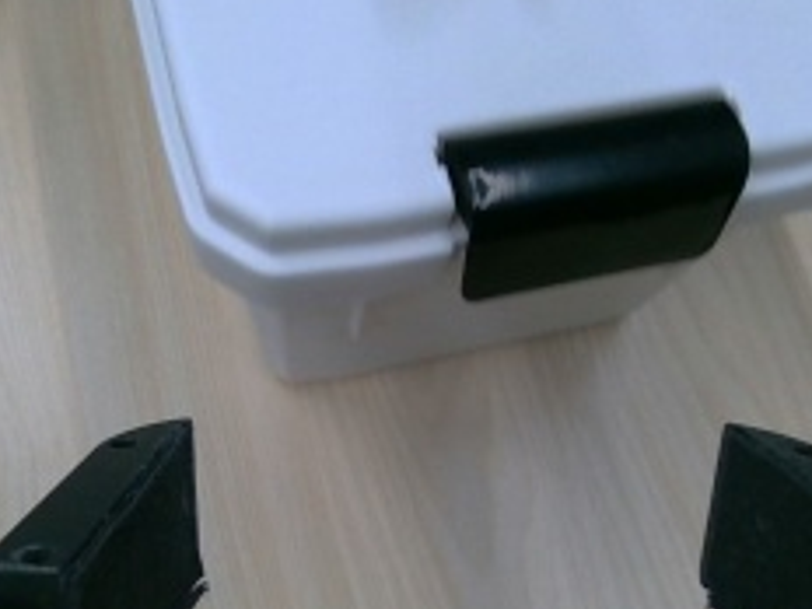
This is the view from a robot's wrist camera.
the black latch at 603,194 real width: 3.6 cm.
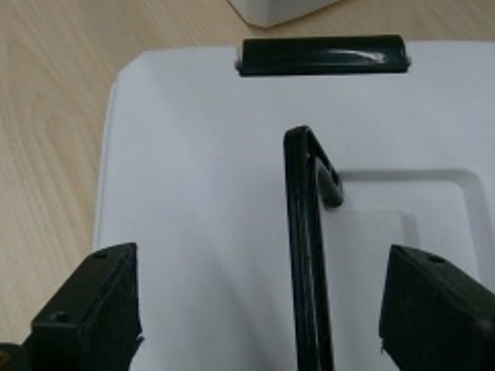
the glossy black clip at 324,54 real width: 1.6 cm.
